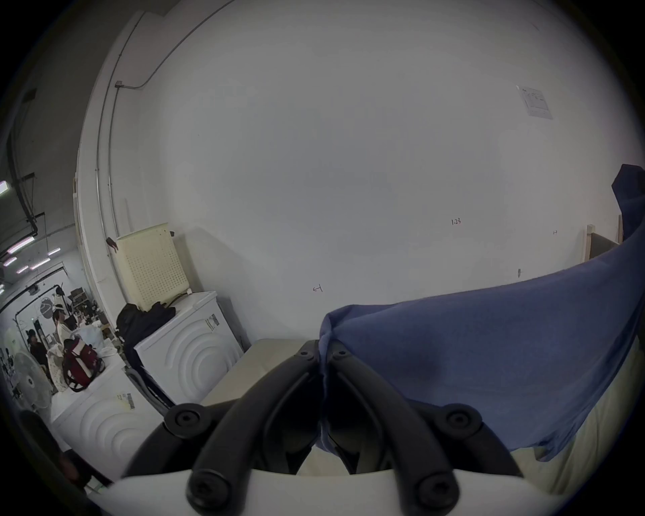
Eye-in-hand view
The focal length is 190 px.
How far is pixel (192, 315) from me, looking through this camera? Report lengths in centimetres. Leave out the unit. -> 80.9
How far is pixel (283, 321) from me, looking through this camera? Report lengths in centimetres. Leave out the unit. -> 102.9
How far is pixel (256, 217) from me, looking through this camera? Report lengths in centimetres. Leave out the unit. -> 87.4
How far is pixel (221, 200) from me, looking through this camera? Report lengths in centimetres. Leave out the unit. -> 90.9
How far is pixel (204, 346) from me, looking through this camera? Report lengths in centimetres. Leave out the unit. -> 82.0
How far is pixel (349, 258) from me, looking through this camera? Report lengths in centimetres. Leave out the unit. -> 79.7
